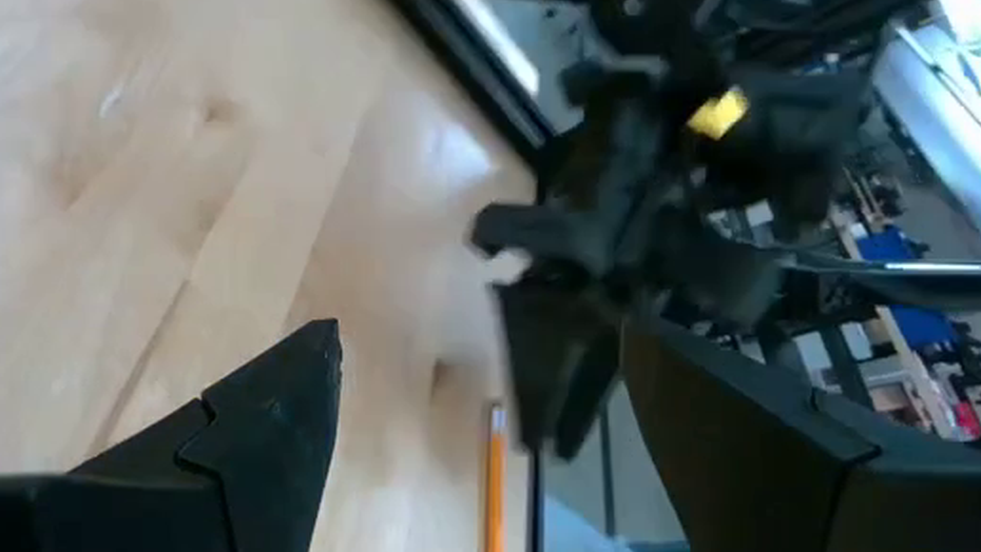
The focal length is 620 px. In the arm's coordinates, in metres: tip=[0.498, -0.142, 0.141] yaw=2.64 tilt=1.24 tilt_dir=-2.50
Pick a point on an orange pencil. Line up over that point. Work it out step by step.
Orange pencil: at (495, 467)
Going straight down, the gripper lands at: (84, 486)
Offset right in the picture ≈ 0.210 m
Offset up in the picture ≈ 0.057 m
Picture right, in the arm's axes = (cos(yaw), sin(yaw)) = (cos(2.64), sin(2.64)) = (-0.877, 0.481)
Picture up, in the arm's axes = (-sin(yaw), cos(yaw)) = (-0.481, -0.877)
Move = offset right × picture right + offset up × picture up = 0.210 × (-0.877, 0.481) + 0.057 × (-0.481, -0.877) = (-0.212, 0.051) m
New position = tip + move = (0.498, -0.142) + (-0.212, 0.051) = (0.286, -0.091) m
Length of the move = √((-0.212)² + 0.051²) = 0.218 m
Already lined up (within 0.02 m)? 0.218 ≥ 0.02, so no
